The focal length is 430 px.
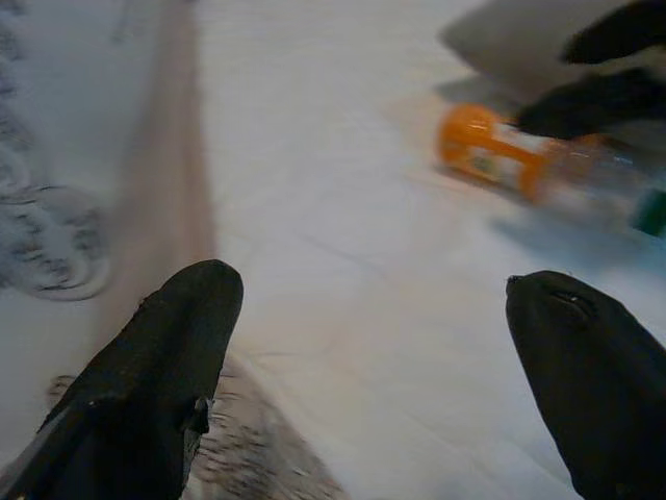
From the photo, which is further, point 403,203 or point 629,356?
point 403,203

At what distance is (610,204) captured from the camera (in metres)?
0.330

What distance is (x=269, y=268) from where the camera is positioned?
36.2 centimetres

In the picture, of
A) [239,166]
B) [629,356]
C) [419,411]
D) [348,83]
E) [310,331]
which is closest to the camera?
[629,356]

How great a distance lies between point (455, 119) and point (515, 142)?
0.184 ft

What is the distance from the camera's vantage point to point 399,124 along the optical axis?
462 millimetres

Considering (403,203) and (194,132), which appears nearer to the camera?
(403,203)

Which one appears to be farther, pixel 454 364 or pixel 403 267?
pixel 403 267

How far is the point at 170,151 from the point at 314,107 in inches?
7.05

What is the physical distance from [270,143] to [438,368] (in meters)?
0.323

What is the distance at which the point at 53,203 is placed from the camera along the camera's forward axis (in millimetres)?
273

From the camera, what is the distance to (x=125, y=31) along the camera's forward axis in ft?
1.609

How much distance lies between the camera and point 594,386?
7.0 centimetres

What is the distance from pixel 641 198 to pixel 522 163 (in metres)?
0.096

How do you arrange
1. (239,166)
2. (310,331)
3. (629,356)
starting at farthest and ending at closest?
1. (239,166)
2. (310,331)
3. (629,356)

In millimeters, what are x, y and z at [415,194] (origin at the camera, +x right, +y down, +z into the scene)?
(72, -50, 384)

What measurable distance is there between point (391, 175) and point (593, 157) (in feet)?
0.548

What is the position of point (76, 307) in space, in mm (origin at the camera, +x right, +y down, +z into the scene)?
(-153, 34, 251)

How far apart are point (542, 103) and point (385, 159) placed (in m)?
0.163

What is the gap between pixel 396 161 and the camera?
0.420 meters

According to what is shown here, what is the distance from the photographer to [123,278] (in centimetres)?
30.2

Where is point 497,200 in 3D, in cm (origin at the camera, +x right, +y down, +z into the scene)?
(13.7, -4.2, 35.8)

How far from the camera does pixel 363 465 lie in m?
0.254
